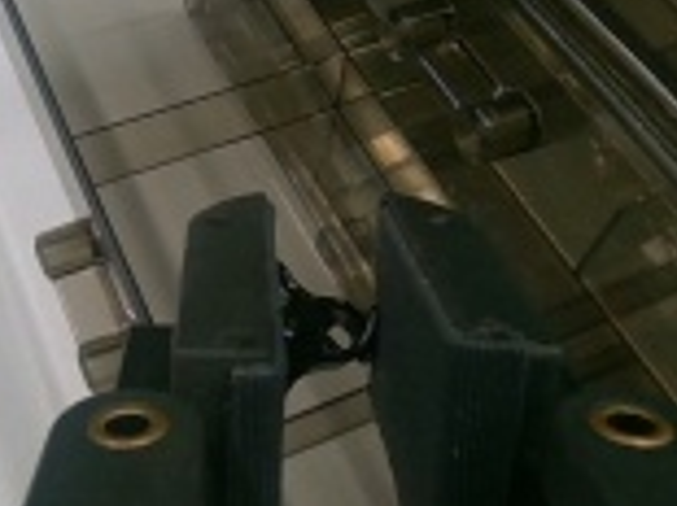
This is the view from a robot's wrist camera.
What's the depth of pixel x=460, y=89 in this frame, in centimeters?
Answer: Roughly 16.7 centimeters
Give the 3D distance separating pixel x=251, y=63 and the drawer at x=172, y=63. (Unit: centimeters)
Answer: Roughly 2.9 centimeters
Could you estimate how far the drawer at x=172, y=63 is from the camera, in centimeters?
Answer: Roughly 27.5 centimeters
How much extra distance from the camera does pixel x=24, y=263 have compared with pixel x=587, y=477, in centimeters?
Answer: Roughly 16.3 centimeters
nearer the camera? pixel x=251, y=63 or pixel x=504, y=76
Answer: Pixel x=504, y=76
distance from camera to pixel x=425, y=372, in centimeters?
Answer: Roughly 7.9 centimeters
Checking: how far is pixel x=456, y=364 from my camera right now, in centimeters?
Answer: Roughly 7.4 centimeters
